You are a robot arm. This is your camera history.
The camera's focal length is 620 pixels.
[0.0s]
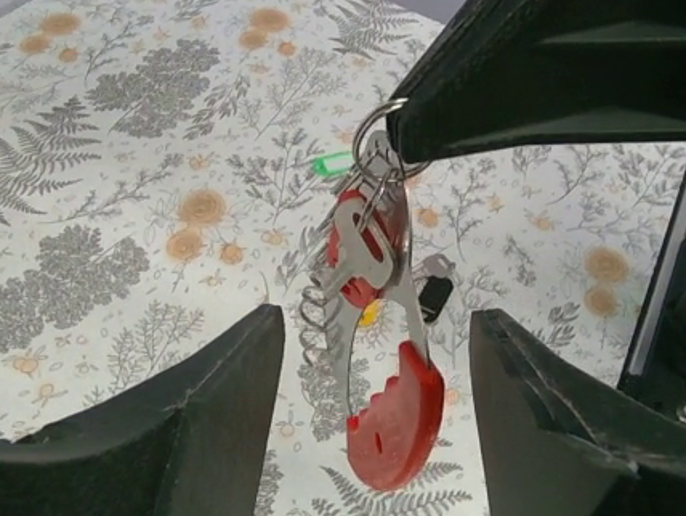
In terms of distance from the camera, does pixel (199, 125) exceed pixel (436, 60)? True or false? True.
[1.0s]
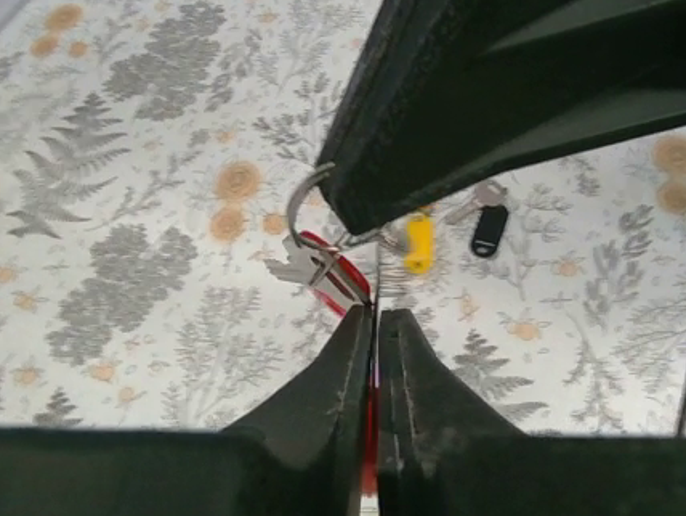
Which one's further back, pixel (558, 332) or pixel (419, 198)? Pixel (558, 332).
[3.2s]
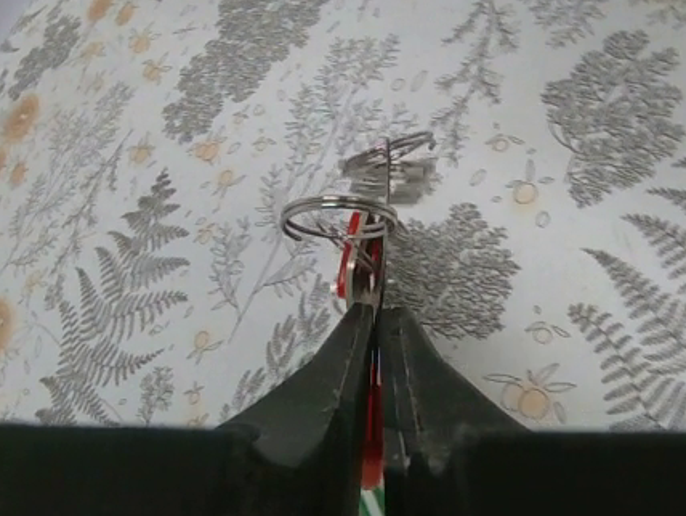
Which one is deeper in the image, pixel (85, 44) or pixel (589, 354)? Pixel (85, 44).
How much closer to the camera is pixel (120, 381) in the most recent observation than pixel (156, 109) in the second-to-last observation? 24.4 cm.
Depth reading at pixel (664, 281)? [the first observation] 52.6 cm.
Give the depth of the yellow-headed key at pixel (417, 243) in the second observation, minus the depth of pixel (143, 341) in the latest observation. 13.3 cm.
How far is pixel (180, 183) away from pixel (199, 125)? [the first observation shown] 7.4 cm.
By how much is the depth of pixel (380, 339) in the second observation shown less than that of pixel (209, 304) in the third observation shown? 19.6 cm.
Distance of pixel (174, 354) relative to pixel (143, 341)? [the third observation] 2.6 cm.
